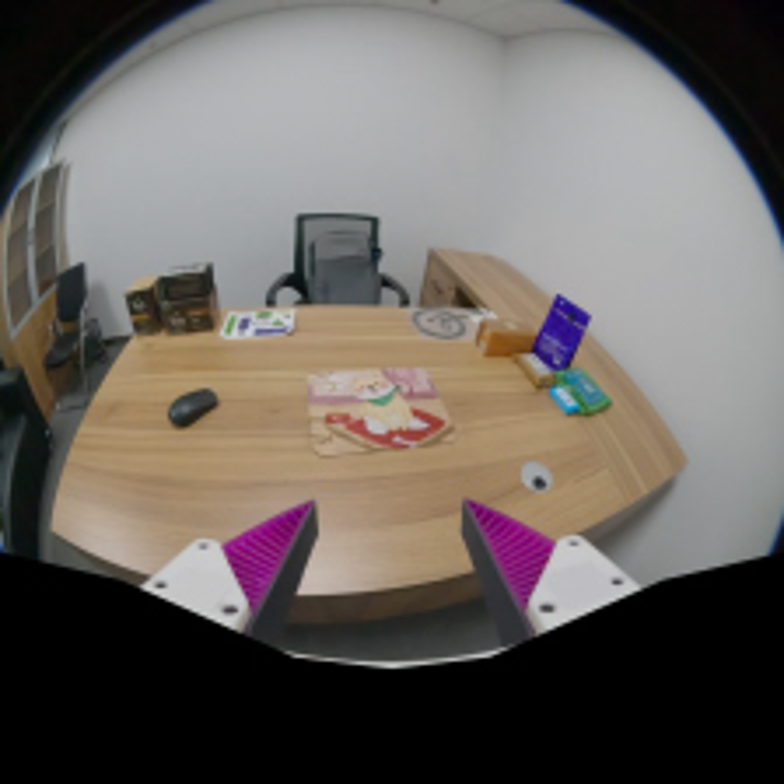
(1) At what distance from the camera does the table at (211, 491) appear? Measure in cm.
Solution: 38.5 cm.
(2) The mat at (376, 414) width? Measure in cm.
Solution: 25.5 cm.
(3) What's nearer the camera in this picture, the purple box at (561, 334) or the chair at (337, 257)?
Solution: The purple box.
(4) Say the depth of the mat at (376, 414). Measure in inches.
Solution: 22.0 in.
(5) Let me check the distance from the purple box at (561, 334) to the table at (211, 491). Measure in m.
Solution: 0.863 m.
